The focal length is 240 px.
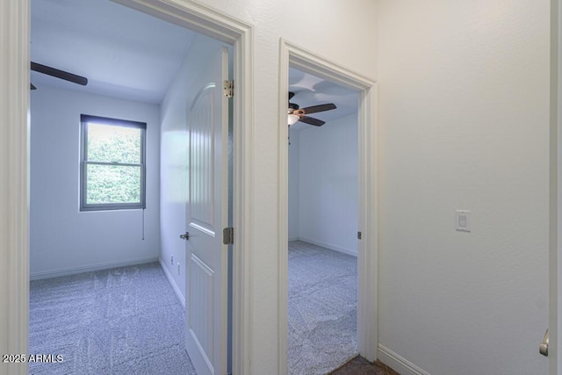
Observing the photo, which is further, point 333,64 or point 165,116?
point 165,116

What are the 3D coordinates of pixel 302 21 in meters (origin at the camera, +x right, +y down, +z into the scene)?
(0.13, -0.98, 1.42)

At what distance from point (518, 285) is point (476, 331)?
36 cm

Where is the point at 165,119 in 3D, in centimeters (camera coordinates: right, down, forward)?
(-173, -102, 363)

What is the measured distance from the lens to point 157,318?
2.41 metres

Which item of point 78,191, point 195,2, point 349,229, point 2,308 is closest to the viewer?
point 2,308

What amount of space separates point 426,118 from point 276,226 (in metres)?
1.20

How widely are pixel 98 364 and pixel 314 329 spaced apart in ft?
5.61

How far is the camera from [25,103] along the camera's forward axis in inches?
31.7

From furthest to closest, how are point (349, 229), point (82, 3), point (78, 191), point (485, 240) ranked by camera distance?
point (349, 229) → point (78, 191) → point (82, 3) → point (485, 240)

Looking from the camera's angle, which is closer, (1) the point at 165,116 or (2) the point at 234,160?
(2) the point at 234,160

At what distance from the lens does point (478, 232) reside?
1.36 metres

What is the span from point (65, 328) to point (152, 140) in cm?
282

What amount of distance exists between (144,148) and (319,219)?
3.69 meters

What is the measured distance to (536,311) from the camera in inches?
46.2

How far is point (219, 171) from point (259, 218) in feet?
1.15

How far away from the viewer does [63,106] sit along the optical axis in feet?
11.4

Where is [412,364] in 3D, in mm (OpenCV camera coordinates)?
(891, 1204, 1641)

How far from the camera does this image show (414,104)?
163cm

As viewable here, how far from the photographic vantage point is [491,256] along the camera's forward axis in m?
1.31

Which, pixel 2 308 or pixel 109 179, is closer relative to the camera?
pixel 2 308

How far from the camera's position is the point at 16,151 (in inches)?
30.8

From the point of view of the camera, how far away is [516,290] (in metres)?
1.23
